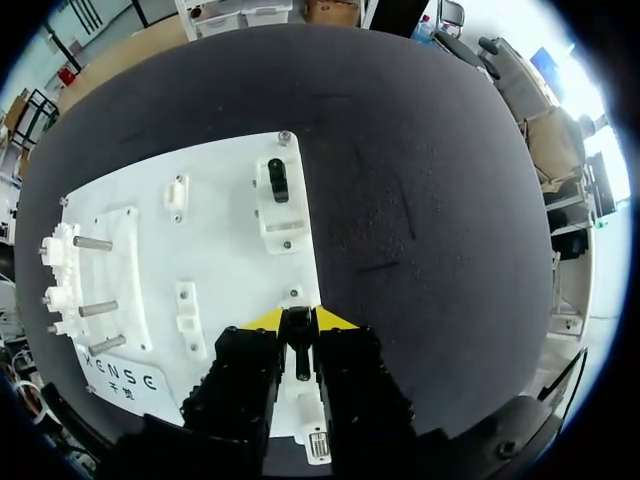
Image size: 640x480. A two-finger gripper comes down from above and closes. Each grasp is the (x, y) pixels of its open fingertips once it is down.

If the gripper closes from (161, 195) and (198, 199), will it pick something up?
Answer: Yes

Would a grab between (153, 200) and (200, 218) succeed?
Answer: Yes

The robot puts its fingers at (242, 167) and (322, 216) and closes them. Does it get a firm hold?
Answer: Yes

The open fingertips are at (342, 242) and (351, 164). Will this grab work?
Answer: No

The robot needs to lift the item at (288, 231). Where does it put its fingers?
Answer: [[243, 161], [321, 224]]

